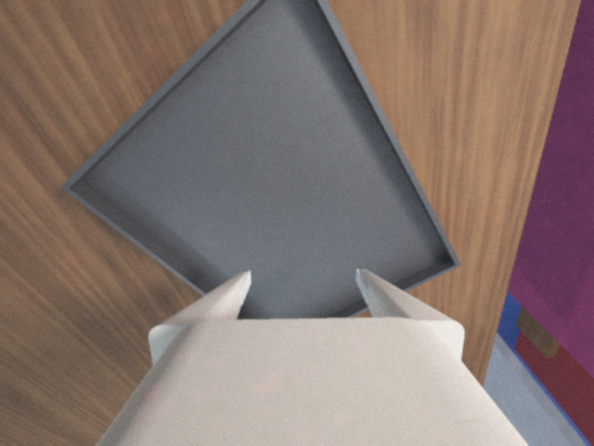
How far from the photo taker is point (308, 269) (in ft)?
0.746

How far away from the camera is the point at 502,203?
0.203 m

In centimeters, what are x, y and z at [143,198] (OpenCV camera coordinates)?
(-11.1, -1.8, 18.8)

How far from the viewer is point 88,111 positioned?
0.160 m

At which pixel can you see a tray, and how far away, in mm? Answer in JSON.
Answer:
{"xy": [270, 171], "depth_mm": 180}

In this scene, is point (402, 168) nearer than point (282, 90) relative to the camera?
No

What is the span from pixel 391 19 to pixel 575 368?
206.1cm

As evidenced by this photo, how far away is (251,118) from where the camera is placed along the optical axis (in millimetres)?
163

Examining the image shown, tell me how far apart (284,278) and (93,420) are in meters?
0.371

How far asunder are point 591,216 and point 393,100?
0.573m

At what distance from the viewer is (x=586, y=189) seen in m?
0.472

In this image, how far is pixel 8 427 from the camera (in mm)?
360

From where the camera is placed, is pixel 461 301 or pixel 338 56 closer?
pixel 338 56

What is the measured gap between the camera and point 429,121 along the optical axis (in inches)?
6.68

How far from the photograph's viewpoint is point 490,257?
0.757 feet

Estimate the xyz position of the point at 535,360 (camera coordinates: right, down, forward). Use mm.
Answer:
(1518, 879, 1652)

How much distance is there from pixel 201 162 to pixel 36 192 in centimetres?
12.5

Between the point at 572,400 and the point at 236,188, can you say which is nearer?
the point at 236,188
